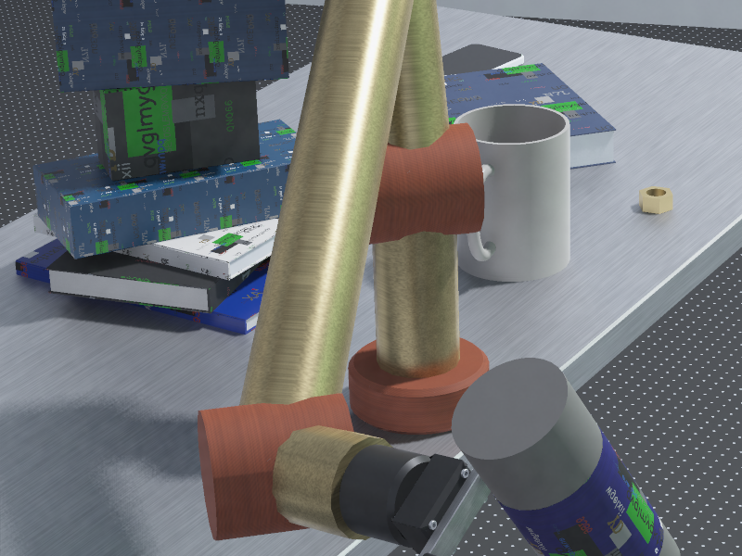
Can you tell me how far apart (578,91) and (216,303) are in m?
0.584

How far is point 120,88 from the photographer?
1.744 m

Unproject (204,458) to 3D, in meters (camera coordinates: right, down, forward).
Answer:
(-0.094, 0.102, 1.296)

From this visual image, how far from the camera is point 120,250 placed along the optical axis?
178.8cm

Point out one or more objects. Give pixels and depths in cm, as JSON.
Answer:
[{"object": "box", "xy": [160, 199], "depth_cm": 175.4}, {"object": "nut", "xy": [656, 199], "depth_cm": 190.2}]

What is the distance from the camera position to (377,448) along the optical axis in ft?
4.069

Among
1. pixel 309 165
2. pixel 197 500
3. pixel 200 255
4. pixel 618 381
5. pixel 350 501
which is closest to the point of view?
pixel 350 501

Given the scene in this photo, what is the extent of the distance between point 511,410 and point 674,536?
2.013m

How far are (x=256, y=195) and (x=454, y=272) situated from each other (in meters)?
0.280

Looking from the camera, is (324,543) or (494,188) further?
(494,188)

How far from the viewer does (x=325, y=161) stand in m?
1.385

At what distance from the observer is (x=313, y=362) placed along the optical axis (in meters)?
1.308

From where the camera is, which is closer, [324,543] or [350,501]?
[350,501]

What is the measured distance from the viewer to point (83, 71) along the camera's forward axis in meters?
1.736

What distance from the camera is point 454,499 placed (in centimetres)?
120.3

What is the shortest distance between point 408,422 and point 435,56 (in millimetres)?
249

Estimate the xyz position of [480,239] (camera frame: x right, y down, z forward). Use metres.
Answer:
(0.086, -0.030, 1.787)

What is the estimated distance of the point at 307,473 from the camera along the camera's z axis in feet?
4.084
